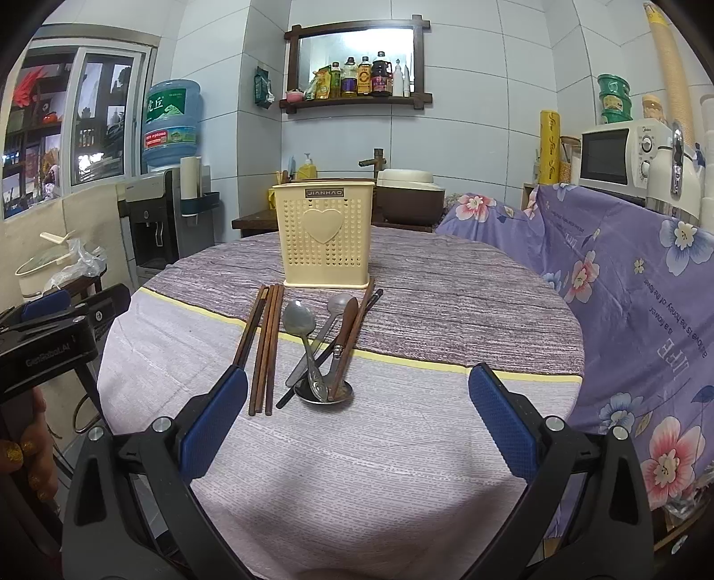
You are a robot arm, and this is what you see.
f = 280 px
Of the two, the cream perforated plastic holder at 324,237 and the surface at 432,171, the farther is the surface at 432,171.
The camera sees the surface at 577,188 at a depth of 65.5 cm.
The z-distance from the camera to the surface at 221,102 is 88.8 cm.
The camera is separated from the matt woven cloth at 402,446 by 16.7 cm.
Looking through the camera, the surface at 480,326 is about 31.0 cm away.
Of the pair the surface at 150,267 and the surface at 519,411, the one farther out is the surface at 150,267.
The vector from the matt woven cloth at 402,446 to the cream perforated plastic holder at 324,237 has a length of 29.2 cm.
